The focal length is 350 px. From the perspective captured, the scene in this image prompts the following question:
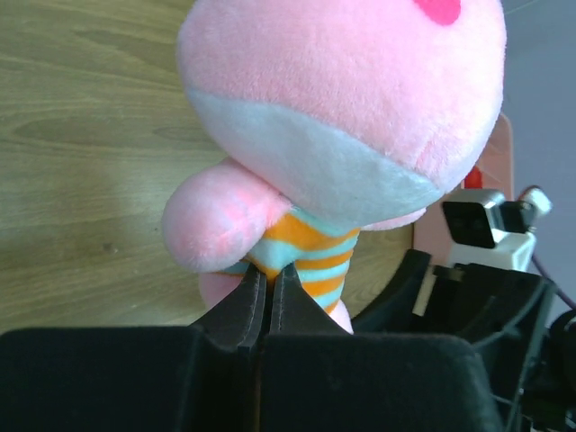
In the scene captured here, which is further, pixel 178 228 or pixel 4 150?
pixel 4 150

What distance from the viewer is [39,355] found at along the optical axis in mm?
32

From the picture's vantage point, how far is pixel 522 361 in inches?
8.12

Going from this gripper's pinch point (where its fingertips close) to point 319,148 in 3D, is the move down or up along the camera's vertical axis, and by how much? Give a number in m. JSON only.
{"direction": "up", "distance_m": 0.038}

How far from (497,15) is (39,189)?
0.275 m

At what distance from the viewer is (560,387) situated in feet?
0.863

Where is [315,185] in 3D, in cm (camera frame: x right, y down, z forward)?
(0.7, -1.0, 10.5)

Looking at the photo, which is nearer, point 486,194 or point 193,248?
point 193,248

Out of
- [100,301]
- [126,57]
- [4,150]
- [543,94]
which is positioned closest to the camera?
[4,150]

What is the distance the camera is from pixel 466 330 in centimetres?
21.5

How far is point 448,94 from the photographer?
8.9cm

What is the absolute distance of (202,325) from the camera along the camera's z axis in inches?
3.13

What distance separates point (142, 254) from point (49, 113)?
122 mm

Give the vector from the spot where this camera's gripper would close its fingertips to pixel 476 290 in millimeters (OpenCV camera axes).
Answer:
(139, 31, 100)

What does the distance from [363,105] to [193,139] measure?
0.263 metres

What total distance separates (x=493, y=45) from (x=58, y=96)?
27.7 cm

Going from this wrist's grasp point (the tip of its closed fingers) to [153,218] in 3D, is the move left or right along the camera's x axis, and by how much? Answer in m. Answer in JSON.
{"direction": "left", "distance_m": 0.108}

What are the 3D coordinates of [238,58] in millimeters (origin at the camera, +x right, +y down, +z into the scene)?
(-13, -40, 86)

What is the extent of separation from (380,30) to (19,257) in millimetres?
261

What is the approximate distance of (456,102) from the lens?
0.296 ft

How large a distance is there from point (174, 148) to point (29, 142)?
4.12 inches

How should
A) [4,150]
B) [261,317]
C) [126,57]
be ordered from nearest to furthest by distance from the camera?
1. [261,317]
2. [4,150]
3. [126,57]

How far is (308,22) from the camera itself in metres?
0.082

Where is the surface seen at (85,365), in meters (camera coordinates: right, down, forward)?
(-0.018, 0.013, 0.031)

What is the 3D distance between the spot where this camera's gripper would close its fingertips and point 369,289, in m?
0.368

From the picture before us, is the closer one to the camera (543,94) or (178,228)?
(178,228)

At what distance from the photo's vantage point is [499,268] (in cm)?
24.3
